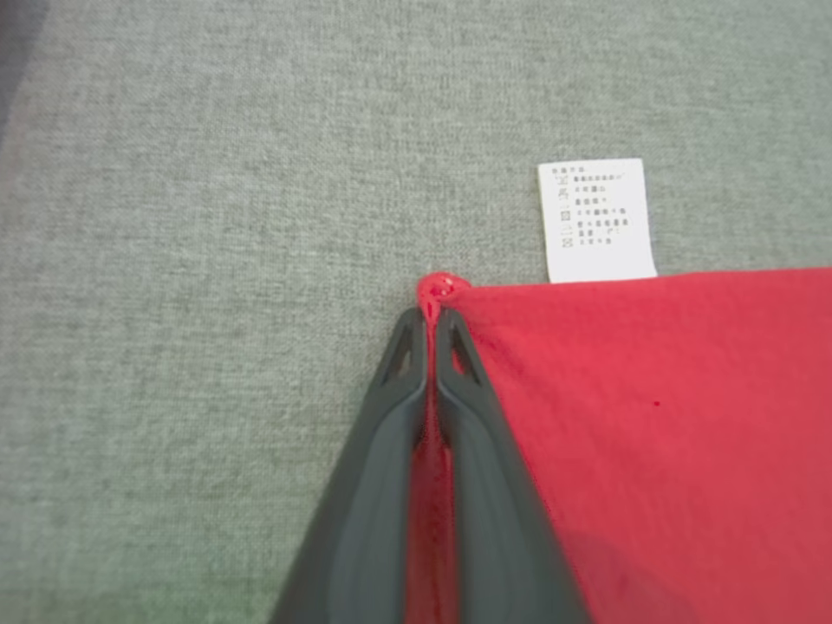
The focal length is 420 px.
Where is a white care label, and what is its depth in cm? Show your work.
Location: (597, 222)
Endpoints: (543, 225), (649, 215)
Span in pixels = √((649 - 543)² + (225 - 215)²) = 106 px
Real span ≈ 2.6 cm
Depth = focal length · real span / span in pixels = 420 · 2.6 / 106 = 10.3 cm
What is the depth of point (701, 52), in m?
0.117
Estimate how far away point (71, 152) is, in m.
0.096
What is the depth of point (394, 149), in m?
0.101
